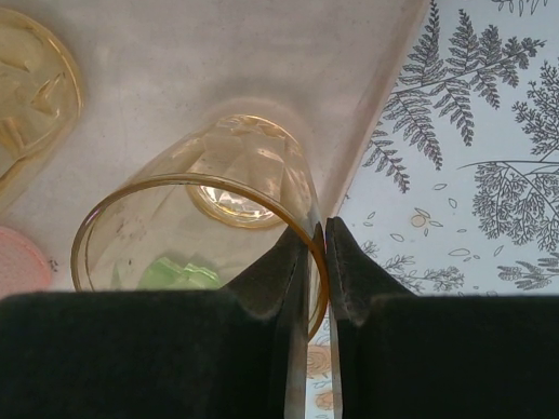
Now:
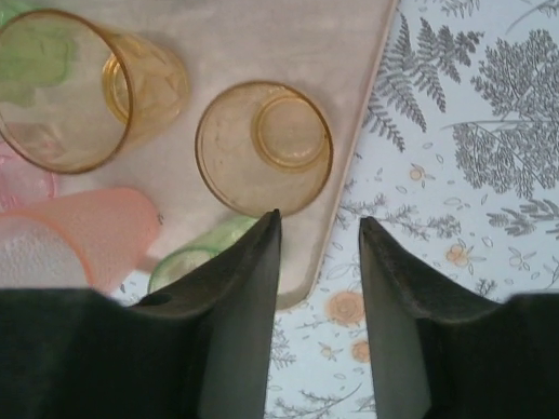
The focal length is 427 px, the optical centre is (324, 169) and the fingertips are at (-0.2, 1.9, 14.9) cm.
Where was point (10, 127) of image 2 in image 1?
out of view
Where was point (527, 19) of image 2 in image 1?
out of view
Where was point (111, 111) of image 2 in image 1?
out of view
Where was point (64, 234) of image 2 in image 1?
out of view
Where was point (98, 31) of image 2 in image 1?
out of view
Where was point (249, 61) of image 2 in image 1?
[184, 52]
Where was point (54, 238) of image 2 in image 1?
out of view
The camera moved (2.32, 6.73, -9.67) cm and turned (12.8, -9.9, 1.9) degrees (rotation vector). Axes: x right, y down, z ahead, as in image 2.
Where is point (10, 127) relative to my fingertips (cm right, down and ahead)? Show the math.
Same point in image 1: out of view, so can't triangulate
Estimated depth ≈ 22.6 cm
Right of the camera ≈ -16.9 cm
Down from the camera ≈ -2.3 cm
From the fingertips = (right, down, depth) - fingertips = (-16.9, -2.3, 22.6) - (-0.2, 1.9, 14.9) = (-16.7, -4.2, 7.7) cm
Between the fingers? no
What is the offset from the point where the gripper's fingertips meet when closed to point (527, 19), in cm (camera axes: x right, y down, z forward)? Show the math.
Same point in image 1: out of view, so can't triangulate
Estimated depth ≈ 26.2 cm
Right of the camera ≈ 12.6 cm
Down from the camera ≈ -9.3 cm
From the fingertips = (right, down, depth) - fingertips = (12.6, -9.3, 26.2) - (-0.2, 1.9, 14.9) = (12.8, -11.2, 11.3) cm
Between the fingers? no
